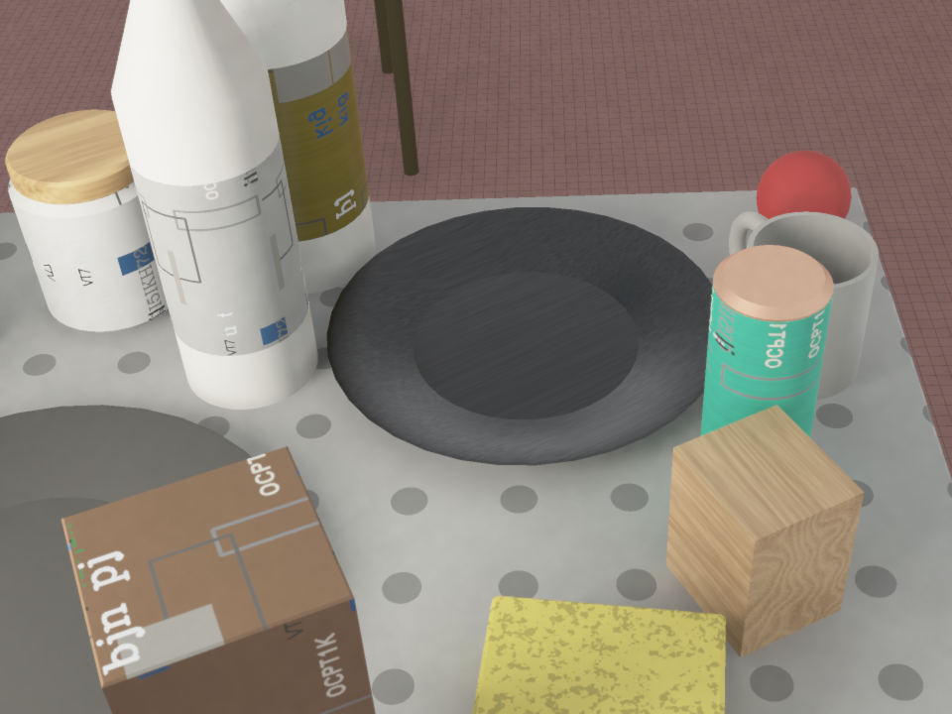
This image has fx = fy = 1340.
the block at (761,528) camera range: 21.9 inches
the ball at (803,186) distance from viewpoint: 31.2 inches
closer: the can at (766,336) or the point at (159,328): the can at (766,336)
